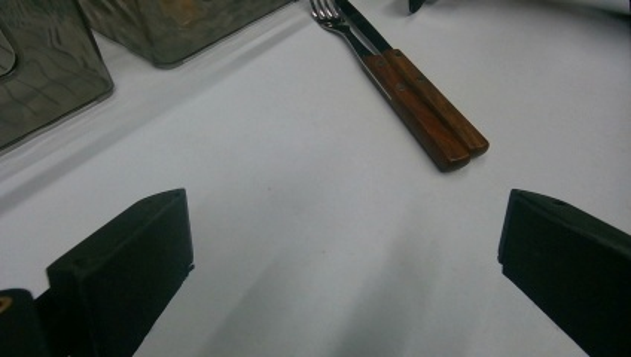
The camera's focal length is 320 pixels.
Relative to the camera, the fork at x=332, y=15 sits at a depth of 26 cm.
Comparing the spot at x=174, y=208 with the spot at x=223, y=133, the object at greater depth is the spot at x=223, y=133.
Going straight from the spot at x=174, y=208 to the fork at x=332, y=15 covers 24 cm.
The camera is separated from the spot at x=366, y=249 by 14 cm.
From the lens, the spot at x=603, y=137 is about 21 cm away.
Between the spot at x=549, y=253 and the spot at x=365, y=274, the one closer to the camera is the spot at x=549, y=253.
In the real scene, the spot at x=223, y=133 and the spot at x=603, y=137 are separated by 24 cm, point to point.
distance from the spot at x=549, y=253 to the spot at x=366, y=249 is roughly 8 cm
